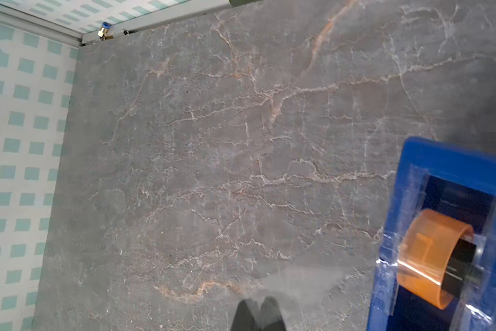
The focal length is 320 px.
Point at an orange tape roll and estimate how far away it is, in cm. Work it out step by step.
Pixel: (433, 262)
Endpoints: (418, 295), (445, 215)
Size in the image = √((445 - 418)² + (295 - 215)²) = 84 px
Real size ≈ 3.7 cm
Depth = focal length × real size / size in the image = 320 × 3.7 / 84 = 14.1 cm
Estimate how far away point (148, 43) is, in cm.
51.5
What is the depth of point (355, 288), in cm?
23.8
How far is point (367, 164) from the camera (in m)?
0.24
